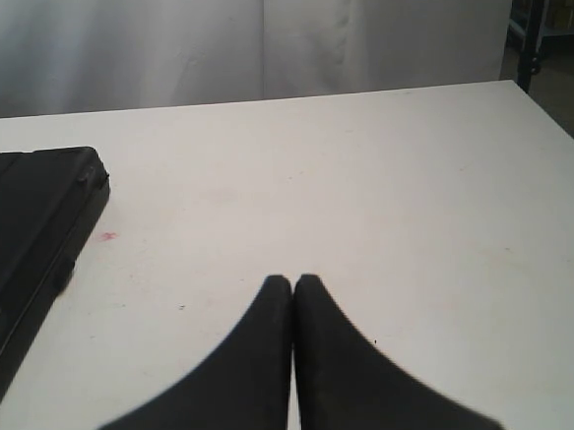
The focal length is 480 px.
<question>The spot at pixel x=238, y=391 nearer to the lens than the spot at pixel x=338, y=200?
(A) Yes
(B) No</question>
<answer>(A) Yes</answer>
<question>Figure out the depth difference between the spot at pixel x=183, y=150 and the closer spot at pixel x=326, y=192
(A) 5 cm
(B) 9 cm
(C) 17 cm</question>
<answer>(B) 9 cm</answer>
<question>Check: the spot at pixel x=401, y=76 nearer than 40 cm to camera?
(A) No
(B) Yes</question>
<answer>(A) No</answer>
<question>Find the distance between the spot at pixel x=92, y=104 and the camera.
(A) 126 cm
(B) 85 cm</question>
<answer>(B) 85 cm</answer>
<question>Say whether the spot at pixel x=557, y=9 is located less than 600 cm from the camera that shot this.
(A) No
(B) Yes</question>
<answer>(B) Yes</answer>
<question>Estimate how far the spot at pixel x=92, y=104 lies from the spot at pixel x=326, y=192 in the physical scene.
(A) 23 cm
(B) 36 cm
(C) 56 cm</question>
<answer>(C) 56 cm</answer>
